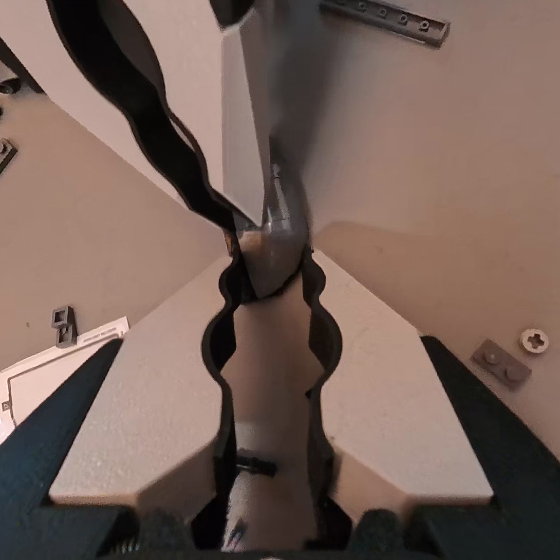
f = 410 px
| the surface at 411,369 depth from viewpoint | 8.5 centimetres. |
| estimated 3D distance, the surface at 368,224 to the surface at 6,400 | 16.8 centimetres. |
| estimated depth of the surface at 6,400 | 17.5 centimetres. |
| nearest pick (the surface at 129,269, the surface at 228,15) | The surface at 228,15. |
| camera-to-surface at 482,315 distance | 14.0 centimetres. |
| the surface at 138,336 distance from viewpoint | 9.4 centimetres. |
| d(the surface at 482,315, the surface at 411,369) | 6.9 centimetres. |
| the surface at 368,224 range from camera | 15.2 centimetres. |
